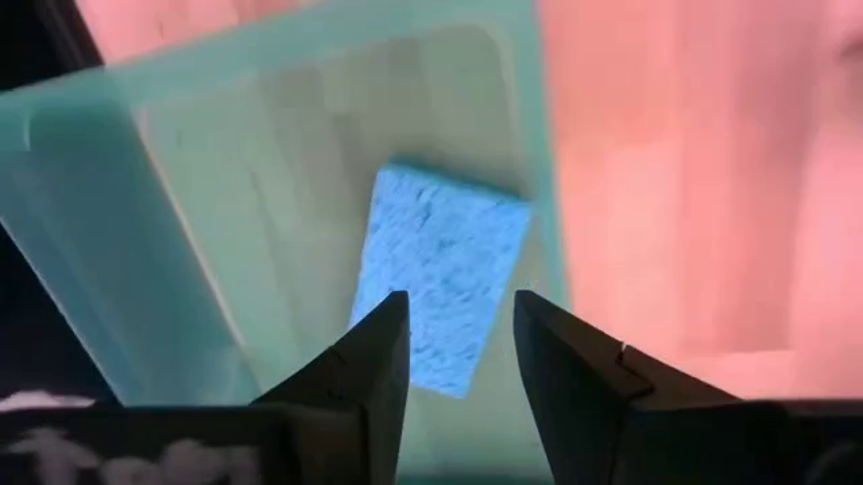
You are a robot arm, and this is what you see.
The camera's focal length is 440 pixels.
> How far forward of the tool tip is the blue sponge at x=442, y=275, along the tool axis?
7.4 centimetres.
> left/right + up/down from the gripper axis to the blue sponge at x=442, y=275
Left by 0.5 centimetres and down by 2.3 centimetres.
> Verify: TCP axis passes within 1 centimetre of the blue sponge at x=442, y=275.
Nope.
